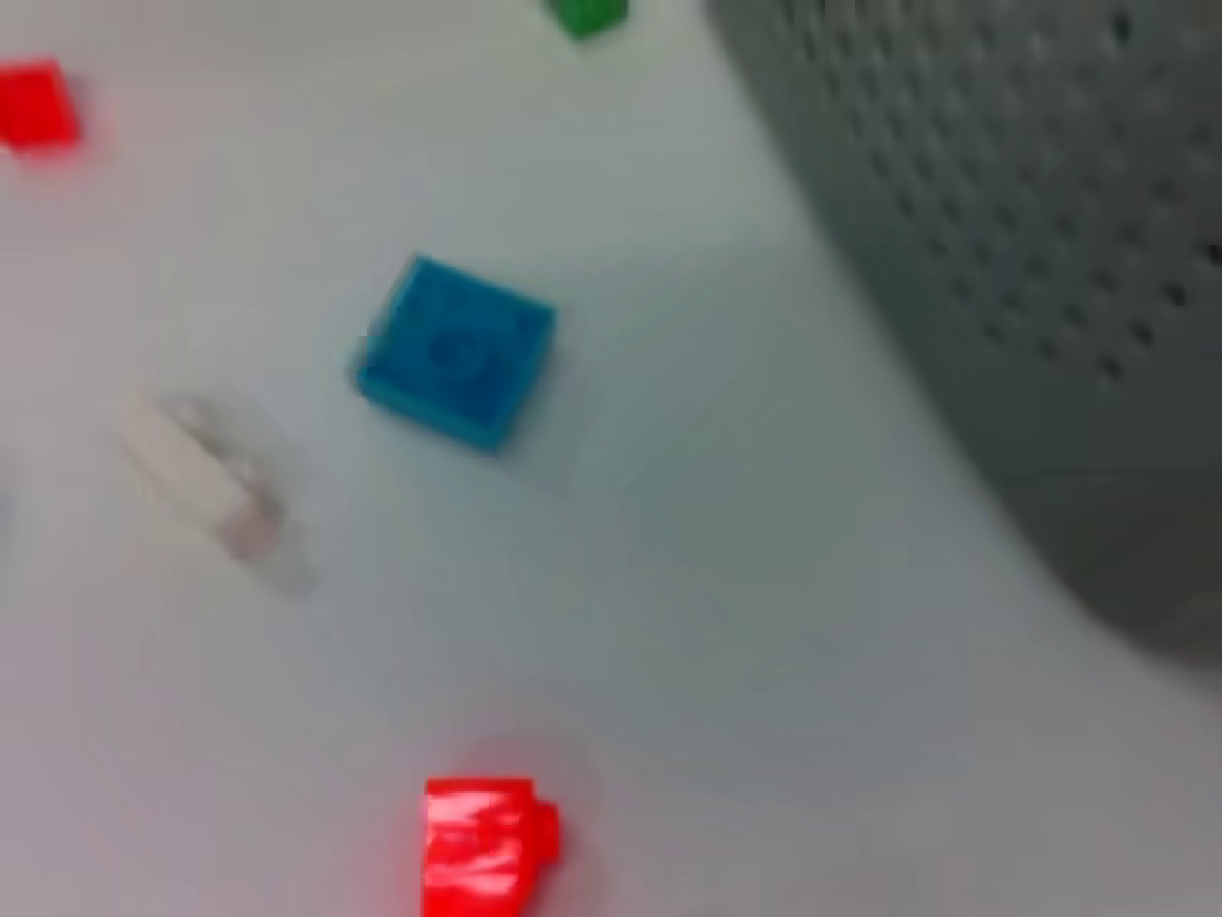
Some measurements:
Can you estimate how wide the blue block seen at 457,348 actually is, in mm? 33
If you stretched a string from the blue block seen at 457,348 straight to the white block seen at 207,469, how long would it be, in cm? 5.2
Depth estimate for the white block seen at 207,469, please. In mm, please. 218
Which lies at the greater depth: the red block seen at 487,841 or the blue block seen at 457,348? blue block
